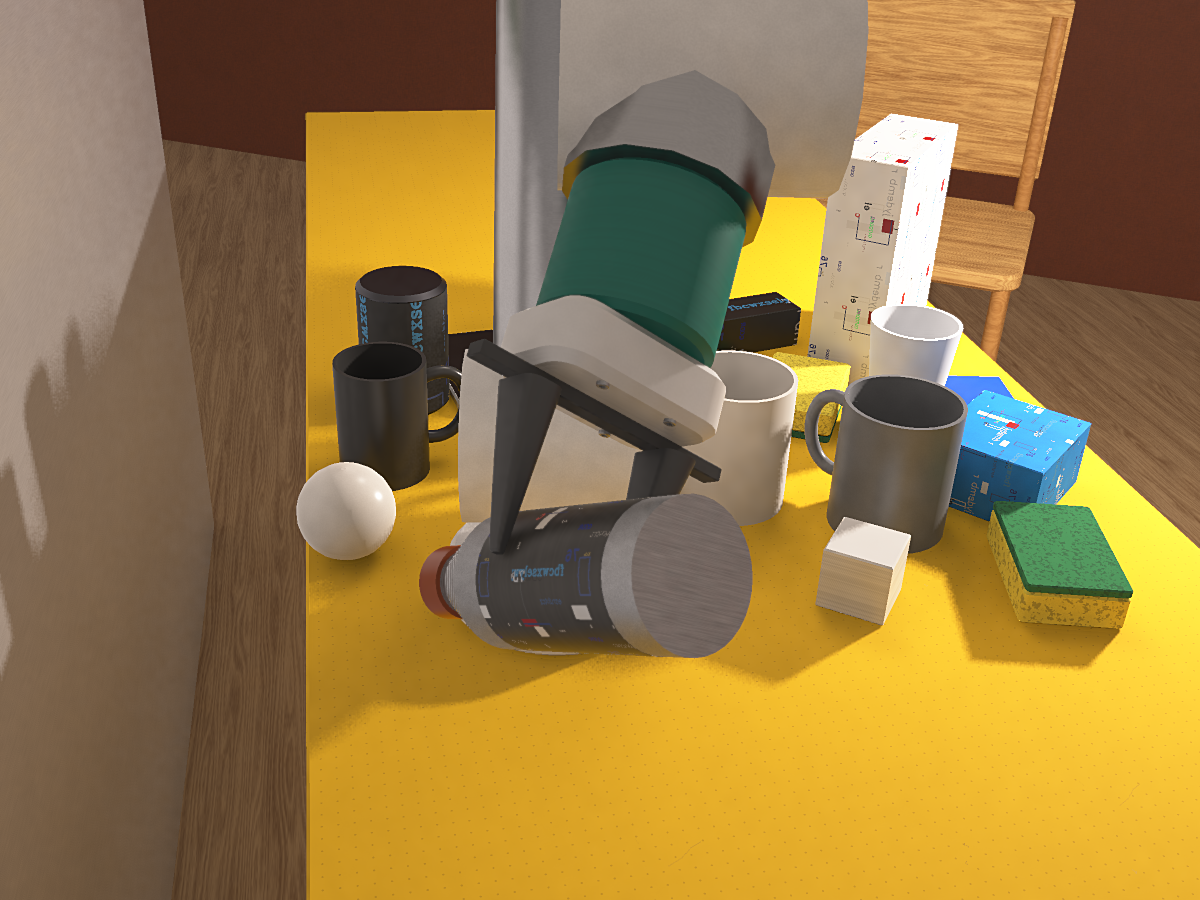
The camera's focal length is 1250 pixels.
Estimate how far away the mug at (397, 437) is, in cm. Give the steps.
Real size ≈ 11.3 cm
Opposite edges: (397, 343), (397, 490)
Apparent size = 490 − 343 = 147 px
Depth = focal length × real size ÷ apparent size = 1250 × 11.3 ÷ 147 = 96.1 cm
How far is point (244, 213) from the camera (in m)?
3.628
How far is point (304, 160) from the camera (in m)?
4.087
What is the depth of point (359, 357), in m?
0.952
